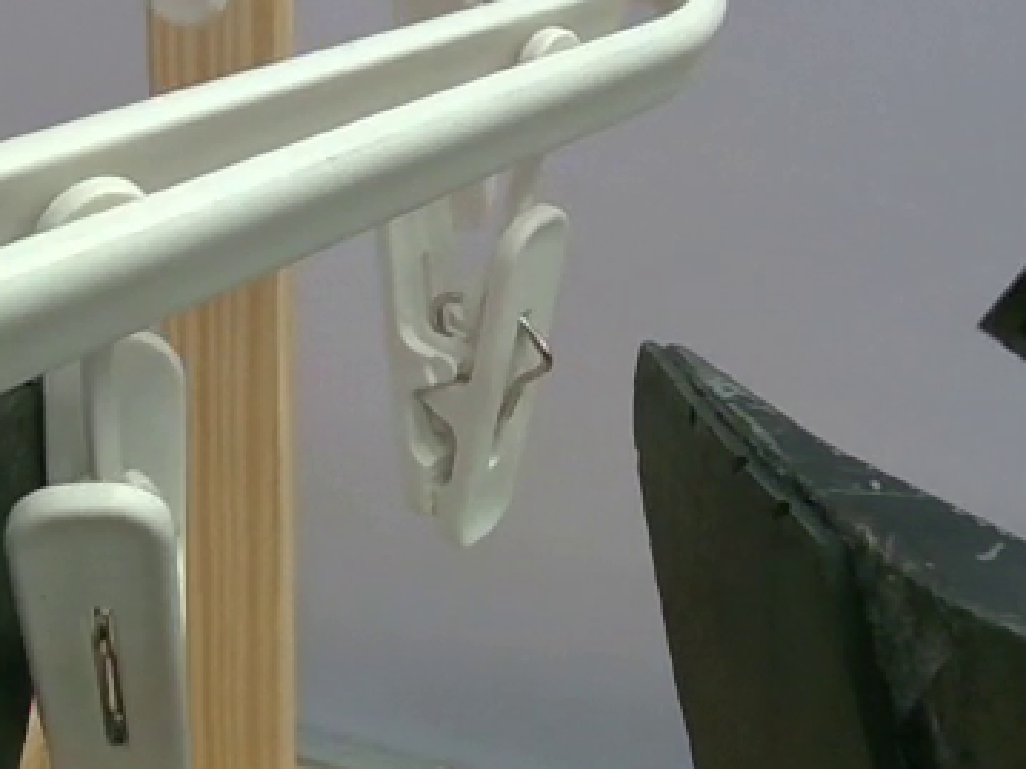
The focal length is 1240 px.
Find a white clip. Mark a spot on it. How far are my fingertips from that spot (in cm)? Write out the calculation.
Where the fingertips would meet: at (351, 378), depth ≈ 14.9 cm
White clip: at (92, 533), depth ≈ 11.1 cm
Forward = object depth − fingertip depth = 11.1 − 14.9 = -3.8 cm
Right of the fingertips ≈ -2.3 cm
Down from the fingertips ≈ 0.9 cm
Distance = √(forward² + right² + down²) = √((-3.8)² + (-2.3)² + 0.9²) = 4.5 cm
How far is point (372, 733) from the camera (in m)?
0.673
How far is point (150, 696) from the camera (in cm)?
11.7
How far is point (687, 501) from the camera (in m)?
0.126
